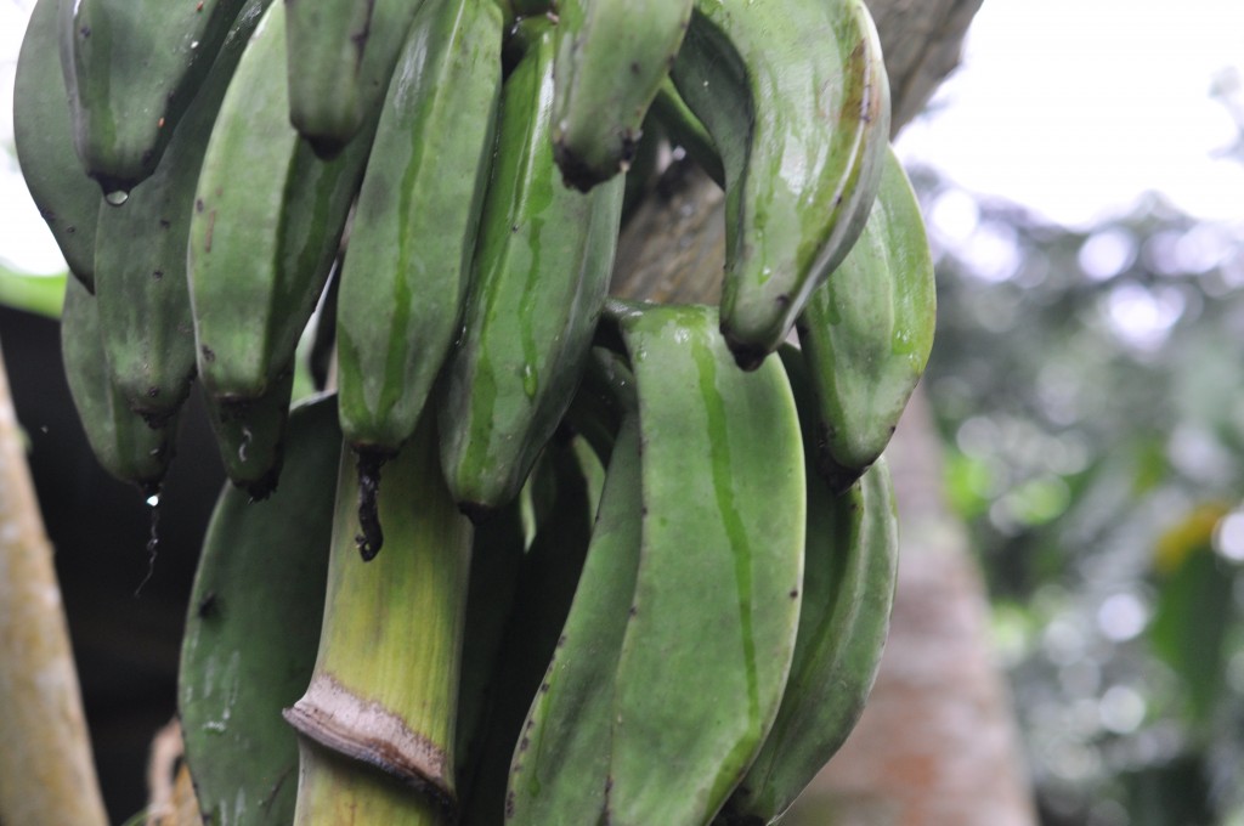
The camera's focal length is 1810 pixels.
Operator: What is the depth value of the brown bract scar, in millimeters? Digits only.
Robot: 533
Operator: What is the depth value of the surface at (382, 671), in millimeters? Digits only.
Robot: 544
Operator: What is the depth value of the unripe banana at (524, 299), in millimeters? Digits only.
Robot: 534
